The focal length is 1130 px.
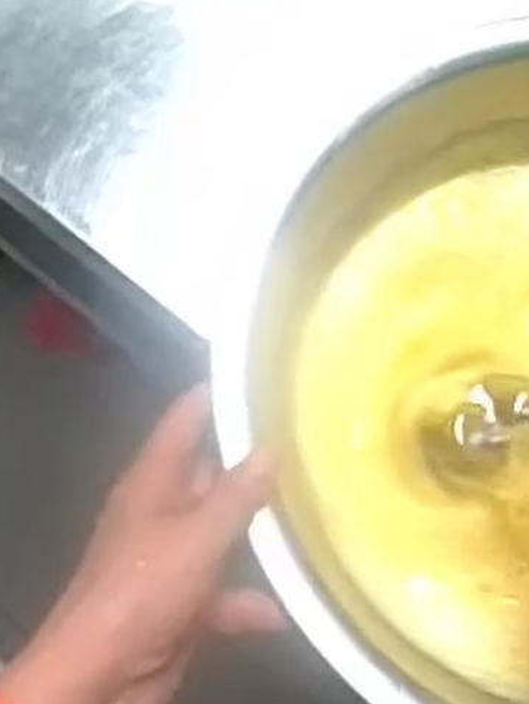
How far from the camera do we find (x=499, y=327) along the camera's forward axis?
0.574 meters

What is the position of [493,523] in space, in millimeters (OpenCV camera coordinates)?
(107, 79, 546)

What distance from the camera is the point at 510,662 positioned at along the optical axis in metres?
0.528

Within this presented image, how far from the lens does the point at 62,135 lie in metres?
0.644

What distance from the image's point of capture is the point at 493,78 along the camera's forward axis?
55.2 cm

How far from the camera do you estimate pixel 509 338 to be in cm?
57.2

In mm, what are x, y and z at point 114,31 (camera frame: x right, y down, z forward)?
(-91, -193, 661)

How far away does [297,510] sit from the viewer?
0.542 m

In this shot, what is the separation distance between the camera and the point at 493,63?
0.548 meters

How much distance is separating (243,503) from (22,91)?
0.316 m

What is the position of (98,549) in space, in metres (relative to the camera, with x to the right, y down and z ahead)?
(-0.063, 0.074, 0.445)

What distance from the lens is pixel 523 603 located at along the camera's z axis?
53.8 centimetres

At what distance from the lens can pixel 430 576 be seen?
0.535 meters
